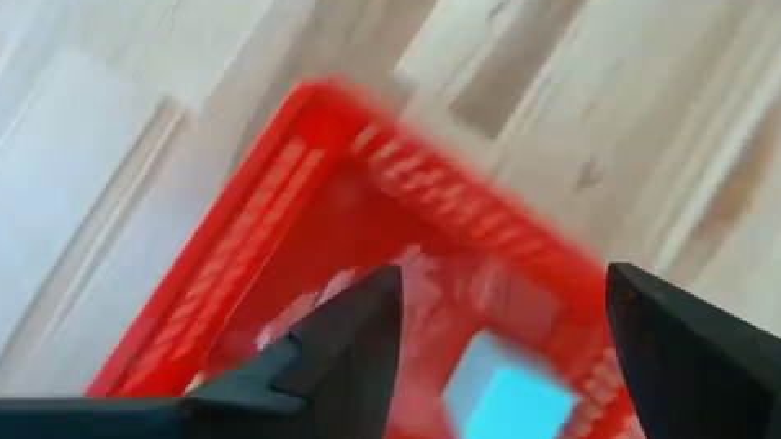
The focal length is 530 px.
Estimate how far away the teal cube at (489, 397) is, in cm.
18.0
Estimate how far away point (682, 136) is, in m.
0.21
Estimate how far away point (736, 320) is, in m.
0.08
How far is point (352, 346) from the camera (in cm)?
7.1
